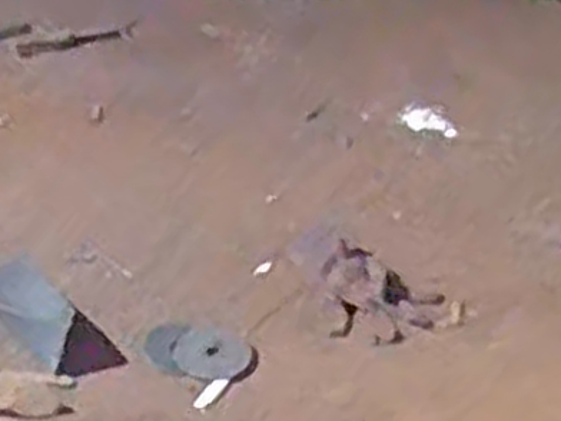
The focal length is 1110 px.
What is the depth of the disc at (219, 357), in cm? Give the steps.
Opposite edges: (176, 344), (251, 369)
Actual span: about 8.9 cm
Apparent span = sqrt((251 - 176)^2 + (369 - 344)^2) = 79 px
Distance = focal length * actual span / apparent span = 1110 * 8.9 / 79 = 125.1 cm
